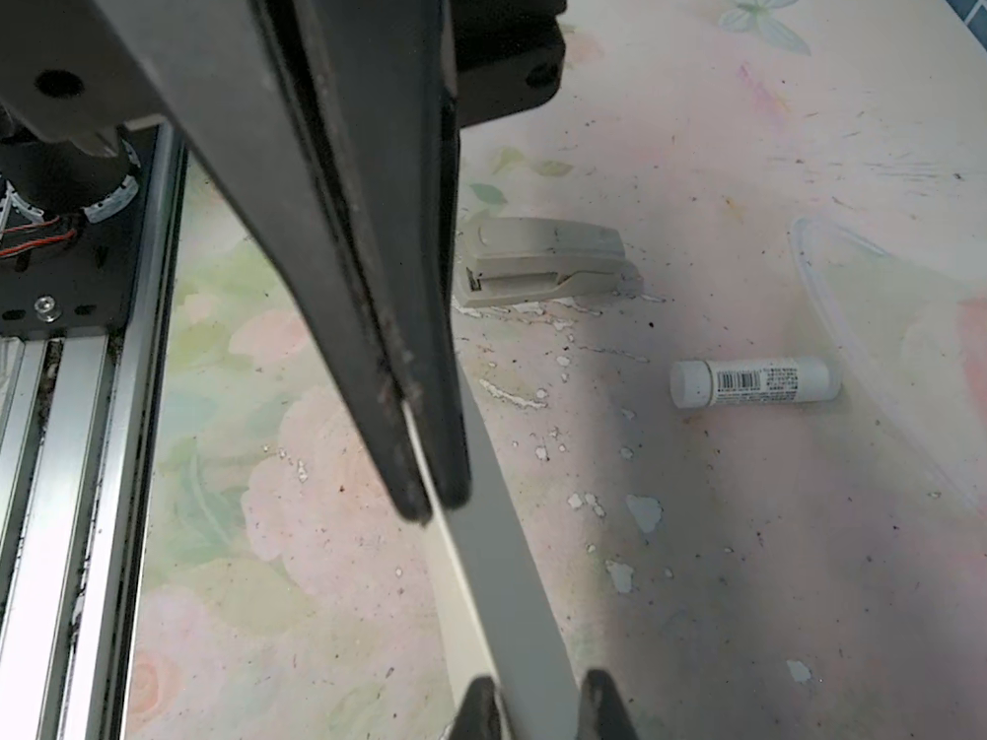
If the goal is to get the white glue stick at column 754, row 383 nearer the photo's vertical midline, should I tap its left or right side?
right
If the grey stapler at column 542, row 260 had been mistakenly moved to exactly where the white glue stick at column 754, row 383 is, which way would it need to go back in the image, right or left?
left
